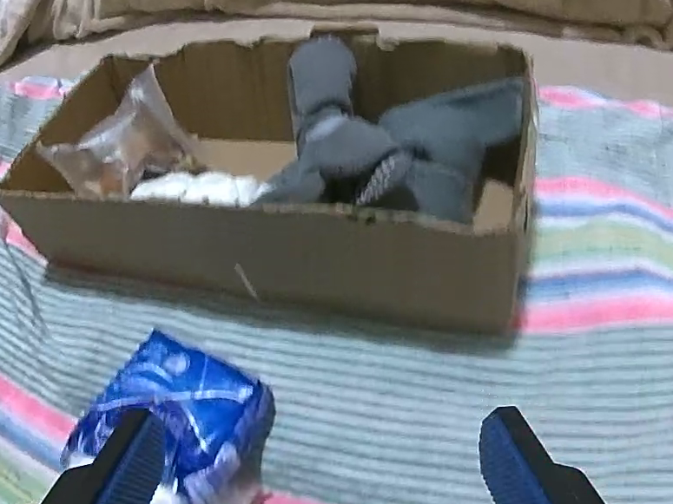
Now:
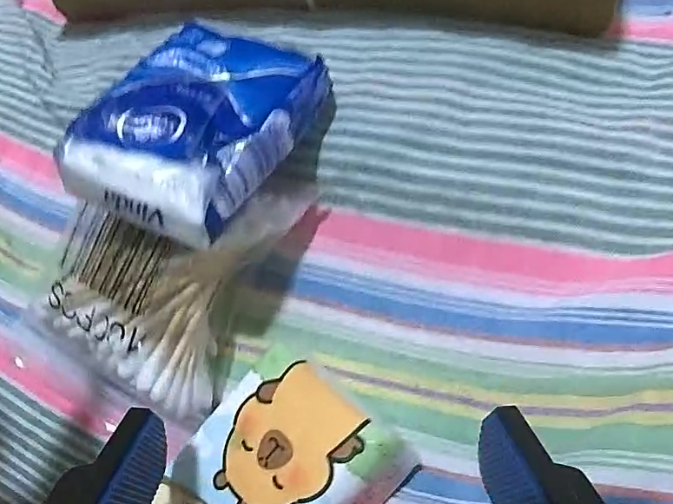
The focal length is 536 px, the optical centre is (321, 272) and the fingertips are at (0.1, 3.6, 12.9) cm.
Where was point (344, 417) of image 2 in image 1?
out of view
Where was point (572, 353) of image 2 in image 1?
out of view
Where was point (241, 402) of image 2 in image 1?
out of view
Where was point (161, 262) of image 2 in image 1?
out of view
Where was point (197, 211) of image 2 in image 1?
out of view
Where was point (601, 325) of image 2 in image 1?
out of view
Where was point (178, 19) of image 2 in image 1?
[146, 296]
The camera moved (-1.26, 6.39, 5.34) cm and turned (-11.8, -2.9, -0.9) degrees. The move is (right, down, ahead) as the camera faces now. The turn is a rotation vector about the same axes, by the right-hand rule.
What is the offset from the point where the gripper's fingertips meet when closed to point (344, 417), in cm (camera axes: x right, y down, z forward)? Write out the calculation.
Same point in image 1: out of view, so can't triangulate
Depth ≈ 11.5 cm
Right of the camera = (x − centre x) × depth / focal length = (344 − 321) × 11.5 / 536 = 0.5 cm
Down from the camera = (y − centre y) × depth / focal length = (417 − 272) × 11.5 / 536 = 3.1 cm
From the fingertips = (right, down, depth) − fingertips = (0.5, 3.1, 11.5) − (0.1, 3.6, 12.9) = (0.4, -0.5, -1.4) cm
Between the fingers? yes
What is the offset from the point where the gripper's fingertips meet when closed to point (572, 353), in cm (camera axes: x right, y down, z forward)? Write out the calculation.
Same point in image 1: out of view, so can't triangulate
Depth ≈ 12.1 cm
Right of the camera ≈ 6.2 cm
Down from the camera ≈ 2.0 cm
From the fingertips = (right, down, depth) − fingertips = (6.2, 2.0, 12.1) − (0.1, 3.6, 12.9) = (6.1, -1.6, -0.8) cm
Between the fingers? no
